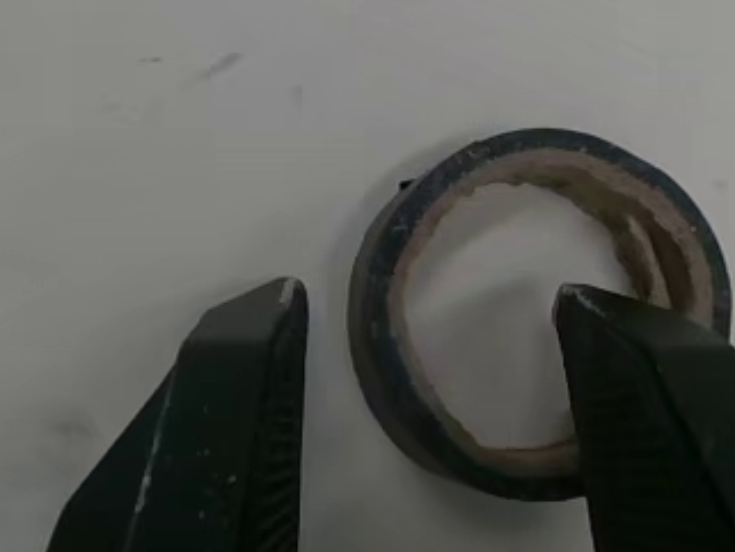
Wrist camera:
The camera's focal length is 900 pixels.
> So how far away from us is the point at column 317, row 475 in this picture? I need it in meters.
0.101 meters
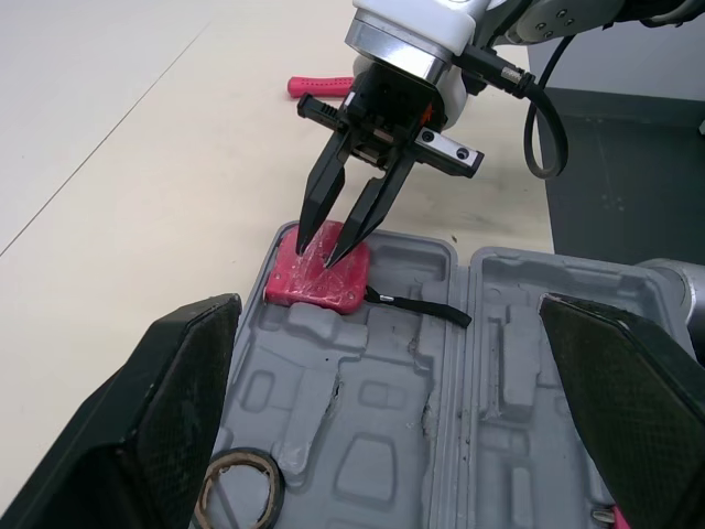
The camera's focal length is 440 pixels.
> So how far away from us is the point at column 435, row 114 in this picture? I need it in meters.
0.222 meters
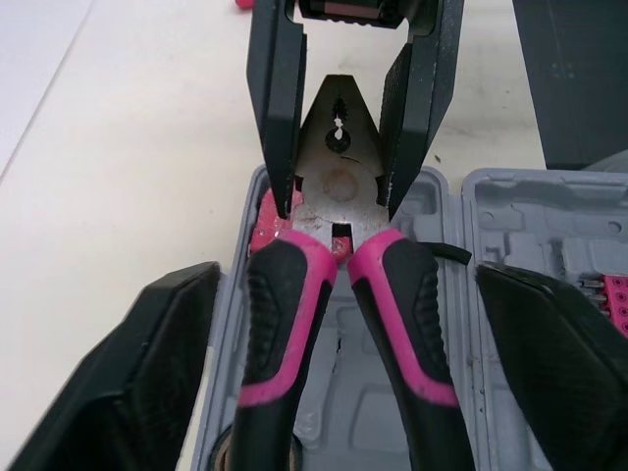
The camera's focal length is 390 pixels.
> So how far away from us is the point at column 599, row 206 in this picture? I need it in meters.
0.223 meters
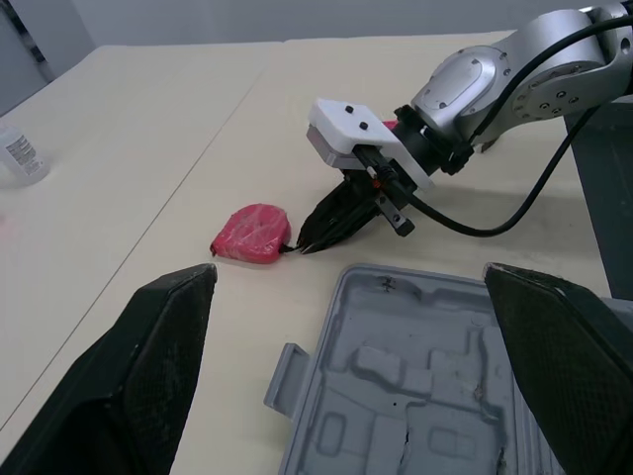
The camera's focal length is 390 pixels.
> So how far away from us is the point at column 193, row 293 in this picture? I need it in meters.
0.082 meters
